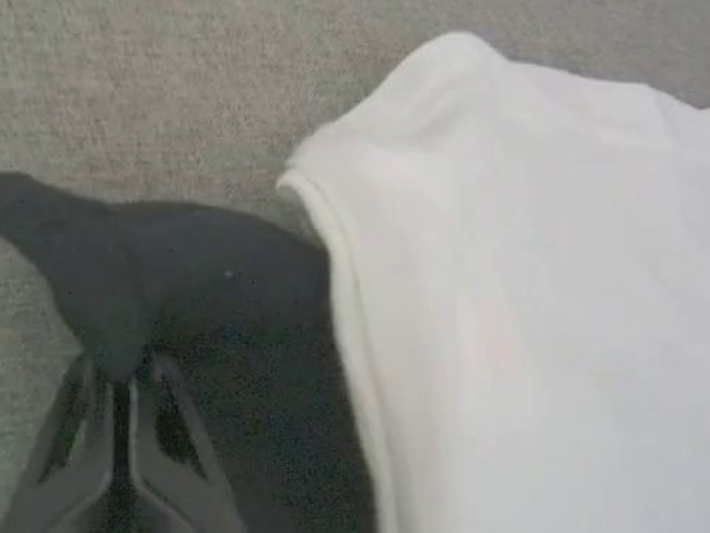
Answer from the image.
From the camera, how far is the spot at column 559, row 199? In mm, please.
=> Its depth is about 186 millimeters.
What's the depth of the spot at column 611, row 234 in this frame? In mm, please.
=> It's 192 millimeters away.
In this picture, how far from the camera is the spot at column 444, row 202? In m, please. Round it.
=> The camera is 0.16 meters from the spot at column 444, row 202.
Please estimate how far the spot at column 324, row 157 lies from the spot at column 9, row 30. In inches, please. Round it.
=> Estimated: 3 inches.
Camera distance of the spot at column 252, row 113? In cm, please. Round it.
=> 15 centimeters or so.
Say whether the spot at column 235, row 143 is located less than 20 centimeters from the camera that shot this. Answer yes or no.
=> yes
